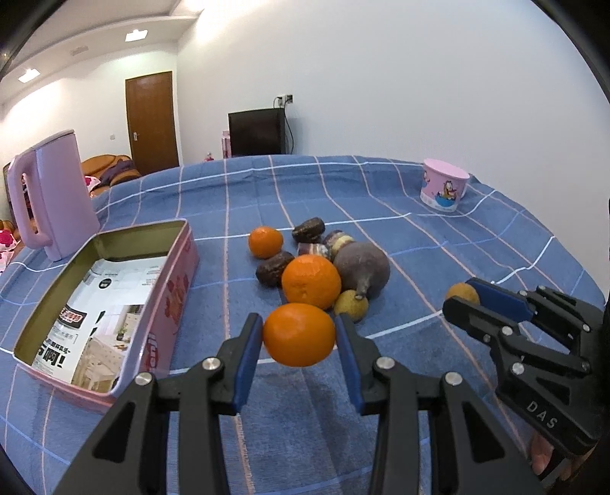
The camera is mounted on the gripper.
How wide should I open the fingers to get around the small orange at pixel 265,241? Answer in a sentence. The small orange at pixel 265,241 is approximately 36 mm in width.
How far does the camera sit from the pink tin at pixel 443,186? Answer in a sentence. Relative to the camera, the pink tin at pixel 443,186 sits at a depth of 360 mm.
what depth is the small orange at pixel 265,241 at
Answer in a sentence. The small orange at pixel 265,241 is at a depth of 240 mm.
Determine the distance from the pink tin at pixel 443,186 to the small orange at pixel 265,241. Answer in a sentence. Measured in 3D, the distance from the pink tin at pixel 443,186 to the small orange at pixel 265,241 is 350 mm.
